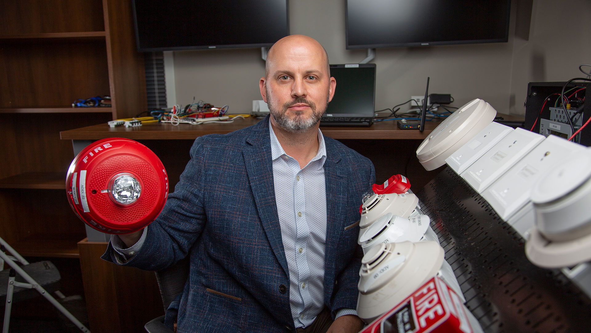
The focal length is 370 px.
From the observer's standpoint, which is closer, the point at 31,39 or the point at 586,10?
the point at 586,10

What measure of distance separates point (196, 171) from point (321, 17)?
4.72ft

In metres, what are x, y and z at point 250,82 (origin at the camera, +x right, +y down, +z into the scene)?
(-0.29, -0.53, 2.32)

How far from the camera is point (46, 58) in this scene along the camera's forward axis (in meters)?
2.29

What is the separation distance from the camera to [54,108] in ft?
6.65

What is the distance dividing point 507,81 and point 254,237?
5.92ft

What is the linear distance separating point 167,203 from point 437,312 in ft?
2.82

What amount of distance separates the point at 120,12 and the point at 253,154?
4.75ft

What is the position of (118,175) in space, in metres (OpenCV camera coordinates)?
(-0.34, 0.02, 0.70)

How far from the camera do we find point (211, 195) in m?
1.14

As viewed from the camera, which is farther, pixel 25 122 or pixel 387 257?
pixel 25 122

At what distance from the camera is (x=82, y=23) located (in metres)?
2.24

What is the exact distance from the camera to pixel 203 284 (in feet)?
3.79

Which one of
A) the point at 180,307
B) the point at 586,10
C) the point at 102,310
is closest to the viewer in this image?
the point at 180,307

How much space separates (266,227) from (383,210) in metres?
0.44

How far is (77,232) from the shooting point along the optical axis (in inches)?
96.3

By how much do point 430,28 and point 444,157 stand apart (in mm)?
1387

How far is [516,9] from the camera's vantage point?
2.01m

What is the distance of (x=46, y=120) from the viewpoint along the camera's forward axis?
238 cm

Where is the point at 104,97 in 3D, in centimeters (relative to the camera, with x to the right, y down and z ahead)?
(-112, -41, 215)

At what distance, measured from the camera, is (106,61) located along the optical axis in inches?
89.5

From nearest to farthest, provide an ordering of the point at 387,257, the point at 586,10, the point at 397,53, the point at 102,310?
the point at 387,257 < the point at 586,10 < the point at 102,310 < the point at 397,53

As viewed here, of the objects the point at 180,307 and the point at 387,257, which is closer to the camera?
the point at 387,257
